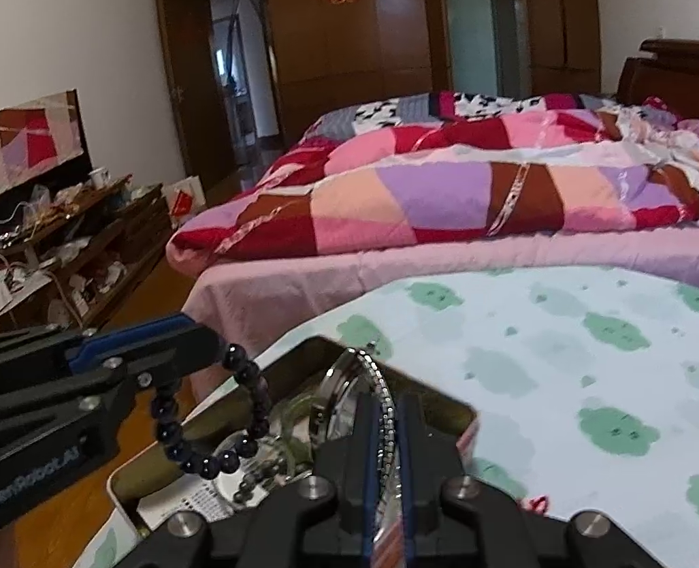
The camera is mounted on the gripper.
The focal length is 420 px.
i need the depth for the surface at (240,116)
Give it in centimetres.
Around 416.6 centimetres

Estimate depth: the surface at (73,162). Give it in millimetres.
Around 1798 millimetres

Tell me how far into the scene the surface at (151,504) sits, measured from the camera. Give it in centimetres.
Around 23.1 centimetres

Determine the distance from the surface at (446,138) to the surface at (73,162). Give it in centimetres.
Around 189.3 centimetres

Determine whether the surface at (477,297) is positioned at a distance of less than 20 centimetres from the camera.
No

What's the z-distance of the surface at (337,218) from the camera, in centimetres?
Around 89.7 centimetres

